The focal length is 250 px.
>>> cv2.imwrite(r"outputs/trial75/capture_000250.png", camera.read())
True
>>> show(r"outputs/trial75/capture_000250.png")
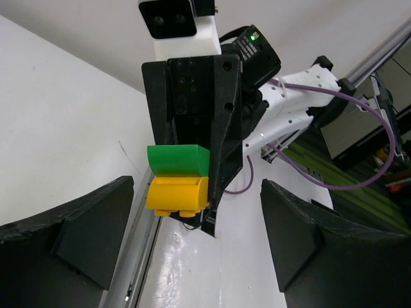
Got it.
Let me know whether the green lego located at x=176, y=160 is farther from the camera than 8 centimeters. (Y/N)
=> Y
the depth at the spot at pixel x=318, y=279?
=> 7.3 centimeters
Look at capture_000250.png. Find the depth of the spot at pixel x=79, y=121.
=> 56.1 centimeters
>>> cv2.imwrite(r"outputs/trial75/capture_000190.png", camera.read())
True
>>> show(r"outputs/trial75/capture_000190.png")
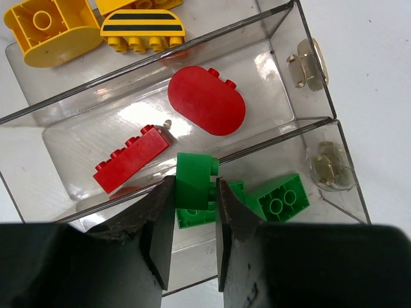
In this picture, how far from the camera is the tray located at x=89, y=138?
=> 22.8 centimeters
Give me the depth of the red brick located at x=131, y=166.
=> 19.7 centimeters
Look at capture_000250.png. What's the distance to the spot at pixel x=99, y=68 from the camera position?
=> 75.5 centimeters
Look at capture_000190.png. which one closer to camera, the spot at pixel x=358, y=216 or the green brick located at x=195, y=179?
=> The green brick located at x=195, y=179
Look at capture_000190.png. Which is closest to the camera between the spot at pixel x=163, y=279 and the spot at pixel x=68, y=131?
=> The spot at pixel x=163, y=279
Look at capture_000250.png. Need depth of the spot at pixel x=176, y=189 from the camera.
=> 15.0 centimeters
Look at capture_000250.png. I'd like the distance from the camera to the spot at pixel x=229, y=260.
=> 54.5 centimeters
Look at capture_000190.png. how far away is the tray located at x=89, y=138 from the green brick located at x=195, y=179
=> 13.4 centimeters
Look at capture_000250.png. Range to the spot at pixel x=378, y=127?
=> 307.2 centimeters
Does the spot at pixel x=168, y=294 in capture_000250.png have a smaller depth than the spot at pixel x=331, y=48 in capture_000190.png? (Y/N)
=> N
